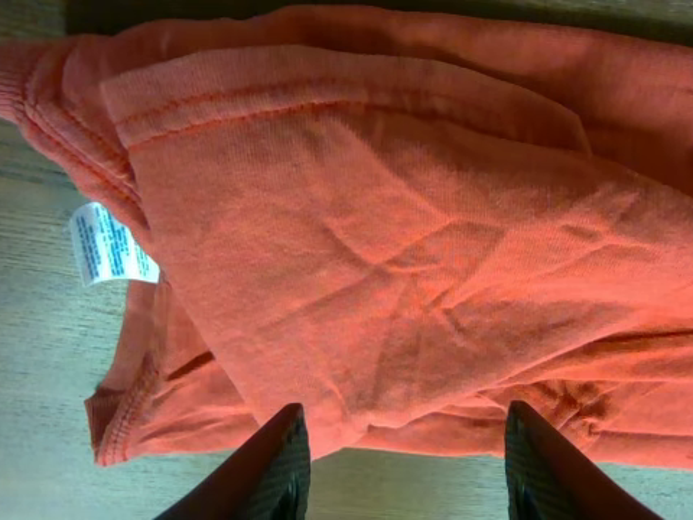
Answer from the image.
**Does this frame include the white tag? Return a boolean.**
True

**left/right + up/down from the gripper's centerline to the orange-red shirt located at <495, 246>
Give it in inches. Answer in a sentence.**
The sideways and vertical offset from the gripper's axis to the orange-red shirt located at <495, 246> is 0.9 inches to the right and 0.9 inches up.

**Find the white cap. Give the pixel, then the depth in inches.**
I can't tell, because I don't see any white cap.

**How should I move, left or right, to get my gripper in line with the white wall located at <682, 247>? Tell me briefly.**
There isn't a white wall in this view.

